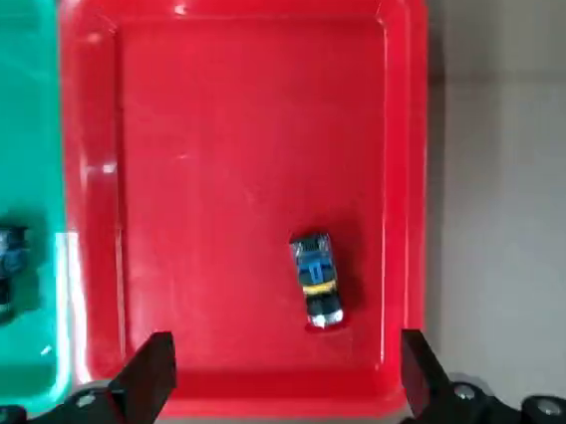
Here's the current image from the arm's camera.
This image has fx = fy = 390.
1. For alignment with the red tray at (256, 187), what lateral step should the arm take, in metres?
Best guess: 0.04 metres left.
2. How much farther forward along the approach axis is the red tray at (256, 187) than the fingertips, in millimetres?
Still 159 millimetres.
